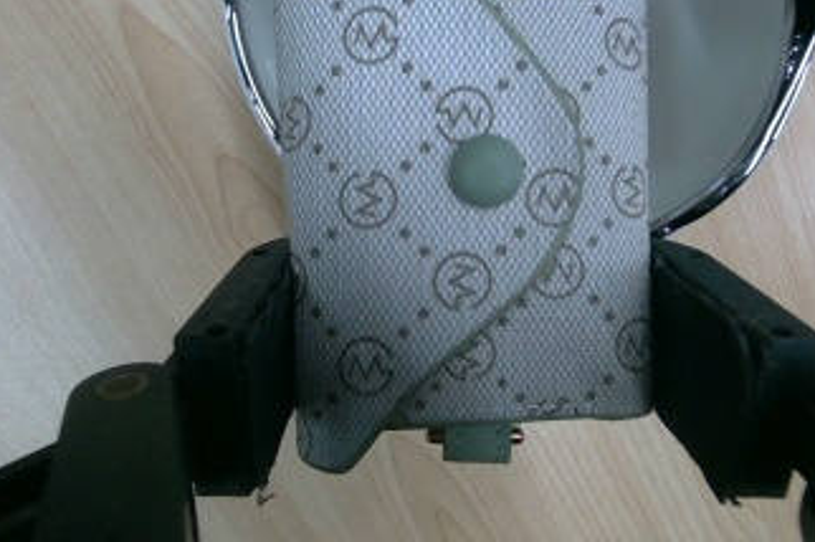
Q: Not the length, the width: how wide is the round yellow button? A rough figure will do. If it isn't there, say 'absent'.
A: absent
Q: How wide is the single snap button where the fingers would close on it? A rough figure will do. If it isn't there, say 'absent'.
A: 1 cm
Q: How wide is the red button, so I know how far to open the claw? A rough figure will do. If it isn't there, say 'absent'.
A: absent
